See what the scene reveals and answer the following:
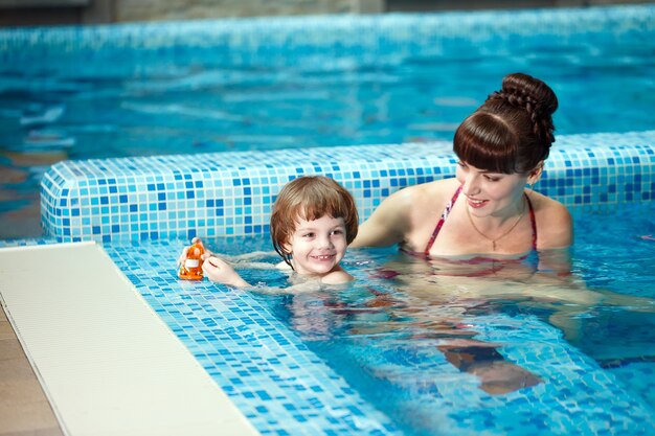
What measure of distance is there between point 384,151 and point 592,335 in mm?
2345

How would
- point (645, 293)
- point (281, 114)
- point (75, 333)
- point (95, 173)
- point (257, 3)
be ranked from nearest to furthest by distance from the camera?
point (75, 333) < point (645, 293) < point (95, 173) < point (281, 114) < point (257, 3)

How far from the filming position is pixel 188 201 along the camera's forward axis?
516cm

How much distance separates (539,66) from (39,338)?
9.99 m

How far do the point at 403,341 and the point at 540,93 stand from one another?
108 cm

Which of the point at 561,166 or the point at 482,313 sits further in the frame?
the point at 561,166

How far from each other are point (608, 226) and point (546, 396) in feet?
8.46

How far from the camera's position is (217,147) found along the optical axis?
326 inches

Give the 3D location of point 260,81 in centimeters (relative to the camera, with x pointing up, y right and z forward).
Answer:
(150, -74, 1187)

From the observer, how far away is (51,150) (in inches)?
320

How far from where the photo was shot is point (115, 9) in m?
15.4

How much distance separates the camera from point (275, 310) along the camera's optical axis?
3.88 meters

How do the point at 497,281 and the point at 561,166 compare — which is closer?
the point at 497,281

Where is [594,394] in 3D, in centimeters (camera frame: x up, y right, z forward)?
(-50, 76, 307)

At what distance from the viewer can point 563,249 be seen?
4.63 m

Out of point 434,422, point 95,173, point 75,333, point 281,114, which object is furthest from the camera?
point 281,114

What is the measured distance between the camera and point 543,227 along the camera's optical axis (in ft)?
14.8

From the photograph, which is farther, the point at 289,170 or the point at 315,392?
the point at 289,170

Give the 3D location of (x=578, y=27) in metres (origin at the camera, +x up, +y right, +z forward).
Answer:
(2.65, 3.49, 15.08)

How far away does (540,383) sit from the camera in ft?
10.3

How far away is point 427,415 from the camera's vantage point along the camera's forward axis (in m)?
2.91

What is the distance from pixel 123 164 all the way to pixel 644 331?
283 cm

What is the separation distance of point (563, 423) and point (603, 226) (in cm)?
273
